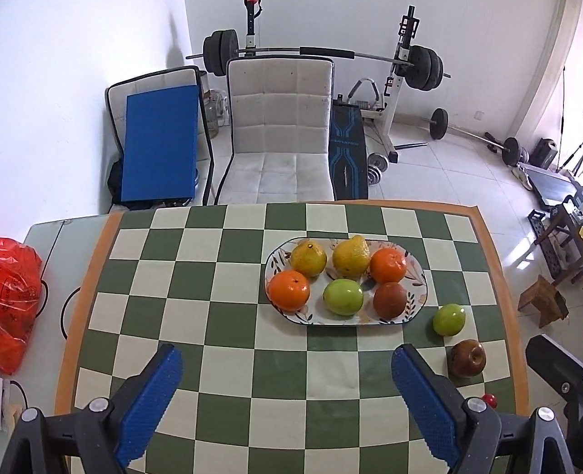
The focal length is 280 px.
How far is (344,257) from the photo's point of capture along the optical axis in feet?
1.387

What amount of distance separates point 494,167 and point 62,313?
2.872 metres

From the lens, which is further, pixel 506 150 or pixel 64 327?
pixel 506 150

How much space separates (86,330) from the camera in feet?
1.251

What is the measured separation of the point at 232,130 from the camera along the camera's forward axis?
106.1cm

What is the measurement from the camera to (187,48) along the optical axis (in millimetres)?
1603

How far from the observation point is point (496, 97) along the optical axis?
179.9 cm

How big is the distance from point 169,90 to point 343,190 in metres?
0.987

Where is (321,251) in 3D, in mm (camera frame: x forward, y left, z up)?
(426, -46, -22)

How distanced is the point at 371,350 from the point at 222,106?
6.680ft

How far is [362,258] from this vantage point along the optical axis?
42.0cm

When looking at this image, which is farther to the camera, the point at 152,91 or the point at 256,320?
the point at 152,91

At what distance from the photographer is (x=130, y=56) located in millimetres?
935

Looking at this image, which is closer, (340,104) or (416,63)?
(416,63)

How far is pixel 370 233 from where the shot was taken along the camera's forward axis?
20.60 inches

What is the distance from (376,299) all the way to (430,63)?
1680mm

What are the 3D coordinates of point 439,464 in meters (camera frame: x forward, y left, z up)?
(0.272, -0.233, -0.336)

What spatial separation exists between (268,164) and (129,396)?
3.554 feet

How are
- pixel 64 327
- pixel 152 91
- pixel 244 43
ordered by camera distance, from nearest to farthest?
pixel 64 327, pixel 152 91, pixel 244 43

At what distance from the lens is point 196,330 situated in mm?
402

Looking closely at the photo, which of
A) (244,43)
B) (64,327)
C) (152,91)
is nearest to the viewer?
(64,327)

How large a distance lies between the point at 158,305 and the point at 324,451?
0.349m

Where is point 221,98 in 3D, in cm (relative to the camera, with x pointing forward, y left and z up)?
(187.9, 51.2, 105.4)
